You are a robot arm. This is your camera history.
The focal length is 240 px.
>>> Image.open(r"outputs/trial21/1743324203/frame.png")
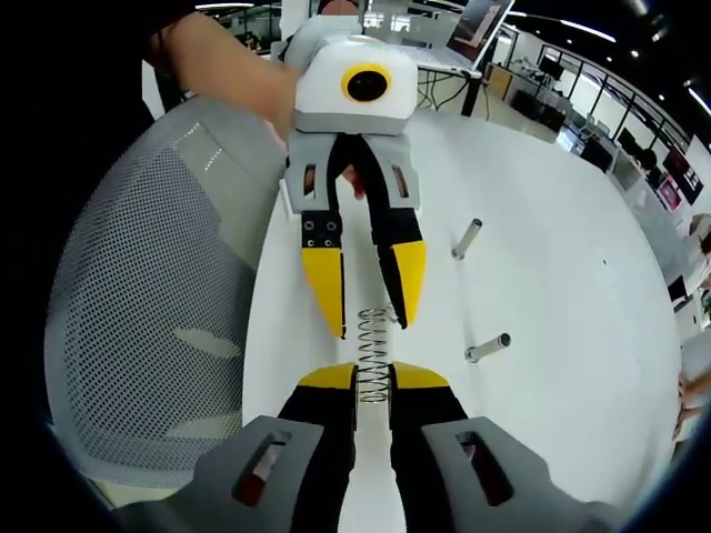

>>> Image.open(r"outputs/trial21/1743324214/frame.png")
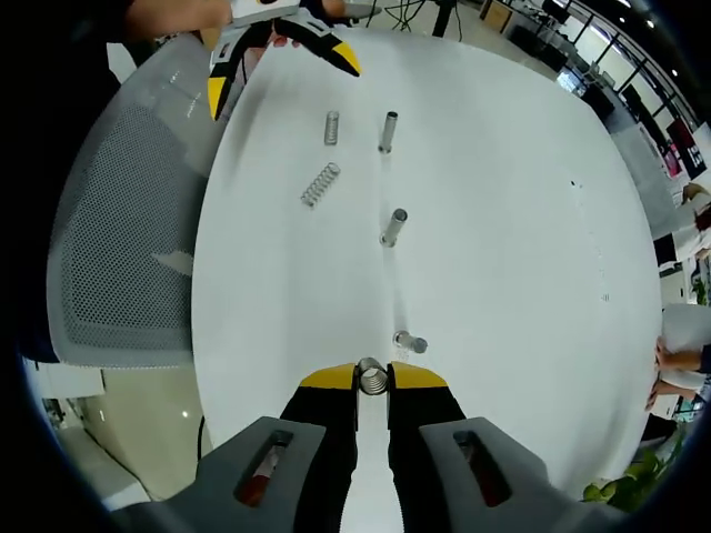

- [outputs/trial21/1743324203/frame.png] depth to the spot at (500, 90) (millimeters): 3315
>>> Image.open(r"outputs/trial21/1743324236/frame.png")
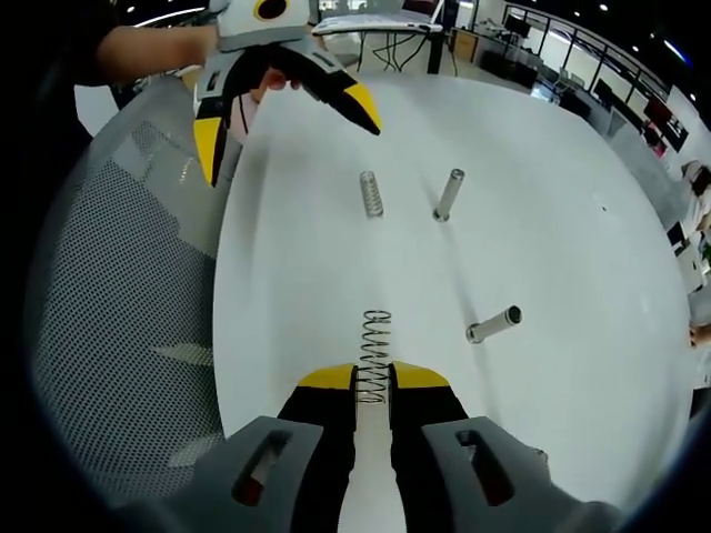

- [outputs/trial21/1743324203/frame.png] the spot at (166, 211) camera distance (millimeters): 154
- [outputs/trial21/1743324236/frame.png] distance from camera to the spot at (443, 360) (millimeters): 156
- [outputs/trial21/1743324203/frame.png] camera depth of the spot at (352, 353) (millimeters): 192
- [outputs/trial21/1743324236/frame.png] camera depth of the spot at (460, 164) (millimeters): 260
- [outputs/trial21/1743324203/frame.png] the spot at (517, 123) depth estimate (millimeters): 2807
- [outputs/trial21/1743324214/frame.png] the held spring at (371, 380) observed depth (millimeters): 112
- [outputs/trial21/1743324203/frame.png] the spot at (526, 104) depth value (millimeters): 3062
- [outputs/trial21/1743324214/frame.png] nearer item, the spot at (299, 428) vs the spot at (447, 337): spot at (299, 428)
